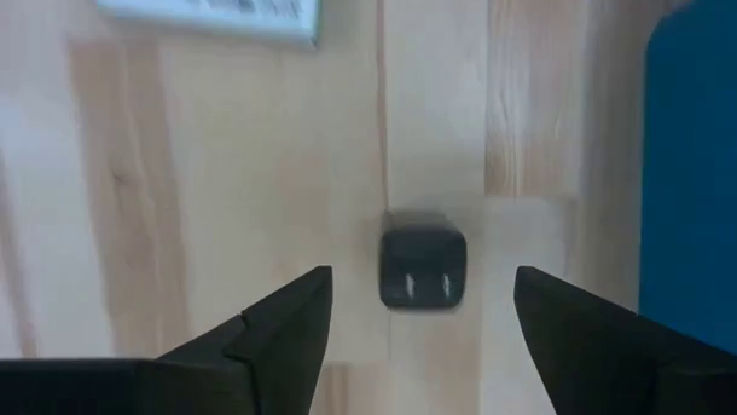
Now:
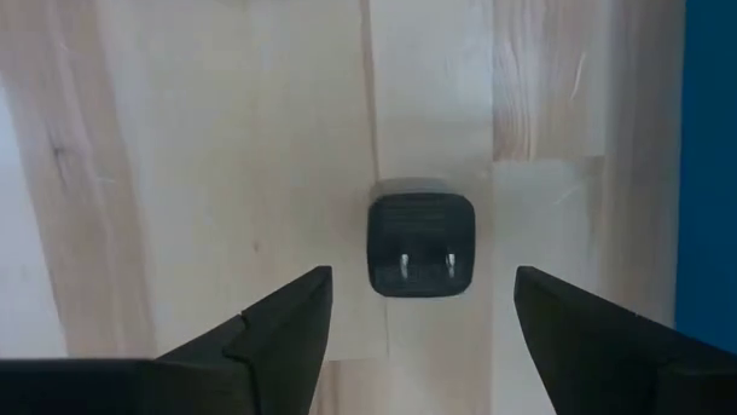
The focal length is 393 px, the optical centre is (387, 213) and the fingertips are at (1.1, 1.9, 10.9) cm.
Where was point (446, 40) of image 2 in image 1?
[448, 95]
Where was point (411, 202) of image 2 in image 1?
[416, 233]
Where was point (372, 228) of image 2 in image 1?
[383, 254]
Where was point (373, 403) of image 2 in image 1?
[376, 405]
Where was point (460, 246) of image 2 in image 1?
[454, 269]
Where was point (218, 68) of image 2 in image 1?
[256, 113]
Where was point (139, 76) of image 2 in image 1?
[191, 118]
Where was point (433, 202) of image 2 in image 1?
[433, 233]
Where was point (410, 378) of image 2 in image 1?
[409, 382]
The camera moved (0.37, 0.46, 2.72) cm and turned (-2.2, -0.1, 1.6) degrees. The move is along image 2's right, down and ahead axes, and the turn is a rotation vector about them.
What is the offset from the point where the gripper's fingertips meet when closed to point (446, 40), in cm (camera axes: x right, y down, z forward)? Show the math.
Same point in image 1: (448, 95)
Lens distortion: small
Corrected for the turn = (448, 95) rotated by (2.2, 0.1, -1.6) degrees = (446, 77)
Disparity in y = 77 - 40 = 37 px
Pixels from centre = 77 - 213 = -136 px
Depth = (focal length · move down - pixels from centre · move ahead) / disparity = (393 · 0.46 - (-136) · 2.72) / 37 = (180.78 - (-369.92)) / 37 = 550.7 / 37 = 14.9 cm
Right of the camera = (x - centre x) · depth / focal length = (446 - 387) · 14.9 / 393 = 2.2 cm
Down from the camera = (y - centre y) · depth / focal length = (40 - 213) · 14.9 / 393 = -6.6 cm
Offset = (right, down, depth) - fingertips = (2.2, -6.6, 14.9) - (1.1, 1.9, 10.9) = (1.1, -8.5, 4.0) cm
Between the fingers? no
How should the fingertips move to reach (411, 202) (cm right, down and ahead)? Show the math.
Same point in image 1: (416, 233)
Lens distortion: small
Corrected for the turn = (416, 233) rotated by (2.2, 0.1, -1.6) degrees = (417, 217)
Disparity in y = 217 - 202 = 15 px
Pixels from centre = 217 - 213 = 4 px
Depth = (focal length · move down - pixels from centre · move ahead) / disparity = (393 · 0.46 - 4 · 2.72) / 15 = (180.78 - 10.88) / 15 = 169.9 / 15 = 11.3 cm
Right of the camera = (x - centre x) · depth / focal length = (411 - 387) · 11.3 / 393 = 0.7 cm
Down from the camera = (y - centre y) · depth / focal length = (202 - 213) · 11.3 / 393 = -0.3 cm
Offset = (right, down, depth) - fingertips = (0.7, -0.3, 11.3) - (1.1, 1.9, 10.9) = (-0.4, -2.2, 0.4) cm
Between the fingers? no
